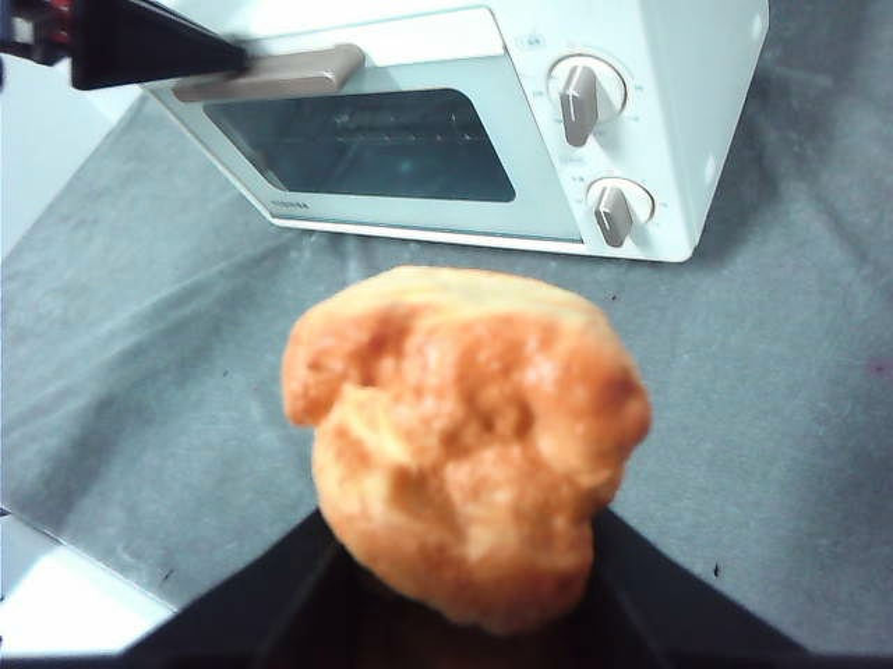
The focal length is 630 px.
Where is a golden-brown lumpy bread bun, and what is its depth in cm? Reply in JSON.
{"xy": [469, 439], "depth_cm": 7.6}
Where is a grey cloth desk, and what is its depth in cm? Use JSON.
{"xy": [782, 417], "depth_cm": 32.7}
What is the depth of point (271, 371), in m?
0.502
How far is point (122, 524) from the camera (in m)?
0.477
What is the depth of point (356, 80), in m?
0.351
